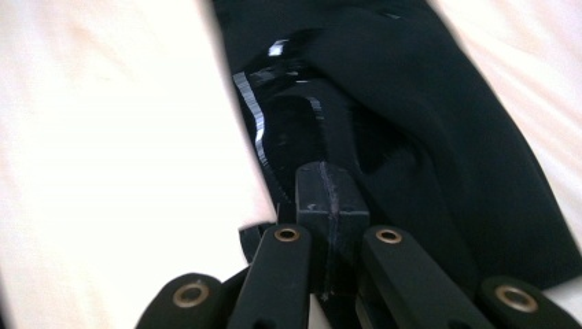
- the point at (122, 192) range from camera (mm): 124
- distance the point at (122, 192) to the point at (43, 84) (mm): 75
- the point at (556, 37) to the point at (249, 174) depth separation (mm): 32
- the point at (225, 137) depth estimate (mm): 113
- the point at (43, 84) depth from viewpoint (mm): 144
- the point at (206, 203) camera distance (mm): 120
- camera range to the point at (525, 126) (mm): 116
